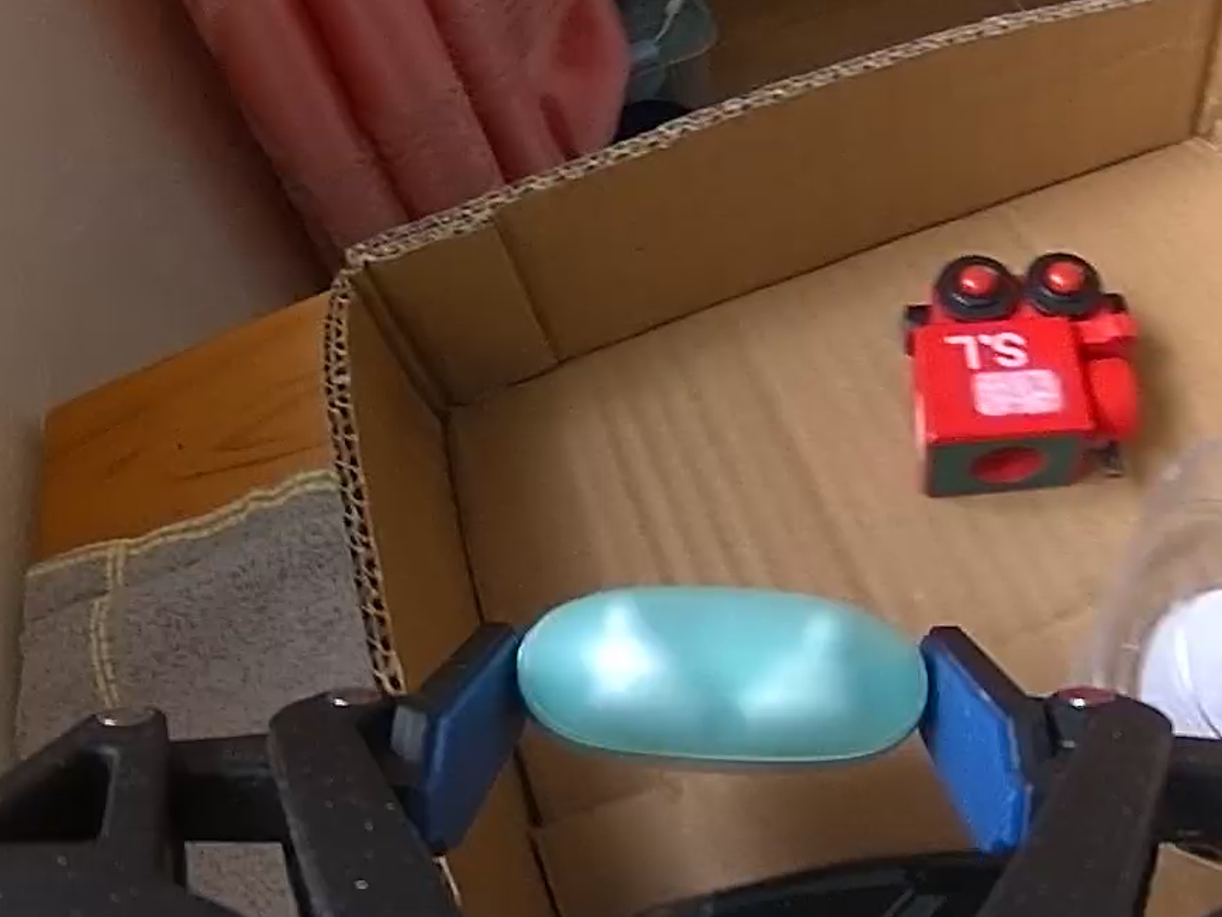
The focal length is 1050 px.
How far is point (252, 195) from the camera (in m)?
0.604
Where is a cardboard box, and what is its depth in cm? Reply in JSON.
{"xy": [638, 364], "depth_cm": 27.1}
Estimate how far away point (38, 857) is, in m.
0.061
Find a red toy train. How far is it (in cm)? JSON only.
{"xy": [1029, 396], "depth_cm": 21.5}
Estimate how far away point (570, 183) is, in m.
0.231
